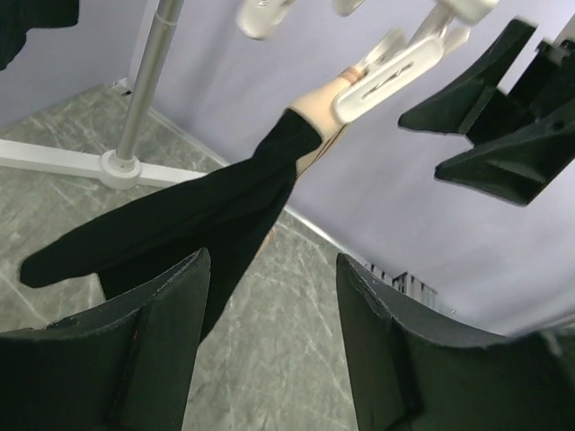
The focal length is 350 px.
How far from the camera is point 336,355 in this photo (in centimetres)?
54.7

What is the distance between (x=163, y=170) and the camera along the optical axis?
0.558m

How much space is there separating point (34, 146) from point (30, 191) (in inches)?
2.49

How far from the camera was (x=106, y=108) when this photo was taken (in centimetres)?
60.1

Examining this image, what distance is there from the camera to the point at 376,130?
23.89 inches

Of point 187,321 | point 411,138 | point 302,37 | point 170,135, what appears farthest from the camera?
point 170,135

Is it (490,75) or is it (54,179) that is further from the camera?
(54,179)

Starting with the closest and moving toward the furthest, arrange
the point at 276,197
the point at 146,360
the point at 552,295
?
the point at 146,360
the point at 276,197
the point at 552,295

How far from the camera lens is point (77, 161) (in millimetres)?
484

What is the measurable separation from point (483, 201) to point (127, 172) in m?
0.602

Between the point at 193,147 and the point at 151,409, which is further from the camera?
the point at 193,147

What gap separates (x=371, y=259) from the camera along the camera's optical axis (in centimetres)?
77.9

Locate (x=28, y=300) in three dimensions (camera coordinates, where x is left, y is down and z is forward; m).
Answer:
(0.277, 0.089, 0.374)

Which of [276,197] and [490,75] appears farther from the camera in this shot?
[490,75]

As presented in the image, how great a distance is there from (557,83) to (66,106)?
24.92 inches

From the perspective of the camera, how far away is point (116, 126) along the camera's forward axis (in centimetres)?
58.7

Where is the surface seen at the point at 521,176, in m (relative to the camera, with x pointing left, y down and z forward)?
(-0.176, -0.031, 0.260)

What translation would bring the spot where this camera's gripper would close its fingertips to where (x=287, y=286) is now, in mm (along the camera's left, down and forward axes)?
(-7, 95, 427)

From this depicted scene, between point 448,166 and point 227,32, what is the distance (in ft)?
1.550

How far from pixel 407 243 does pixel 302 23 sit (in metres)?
0.461

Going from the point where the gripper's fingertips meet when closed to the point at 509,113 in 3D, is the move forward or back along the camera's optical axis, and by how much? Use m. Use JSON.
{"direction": "forward", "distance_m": 0.140}

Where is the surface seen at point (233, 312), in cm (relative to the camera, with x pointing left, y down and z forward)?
(7.5, 13.4, 49.5)

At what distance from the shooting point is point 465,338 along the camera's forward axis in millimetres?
61

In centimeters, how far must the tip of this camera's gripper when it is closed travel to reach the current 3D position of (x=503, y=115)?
26.1

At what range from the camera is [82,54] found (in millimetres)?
539

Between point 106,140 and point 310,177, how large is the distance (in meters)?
0.365

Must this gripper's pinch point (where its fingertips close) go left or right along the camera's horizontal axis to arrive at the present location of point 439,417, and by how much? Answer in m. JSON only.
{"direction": "right", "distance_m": 0.031}
